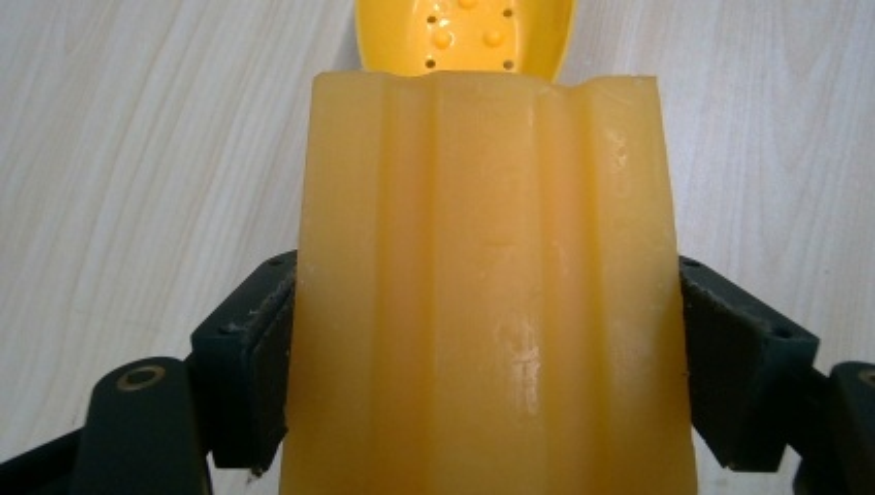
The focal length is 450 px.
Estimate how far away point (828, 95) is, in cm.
19.1
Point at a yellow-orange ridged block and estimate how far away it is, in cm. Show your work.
Position in the image: (488, 376)
Edge pixels: (298, 283), (677, 283)
Size in the image = 677 - 298 = 379 px
Physical size ≈ 6.6 cm
Distance from the camera = focal length · physical size / size in the image = 450 · 6.6 / 379 = 7.8 cm
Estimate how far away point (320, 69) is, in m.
0.218
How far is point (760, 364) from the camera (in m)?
0.064
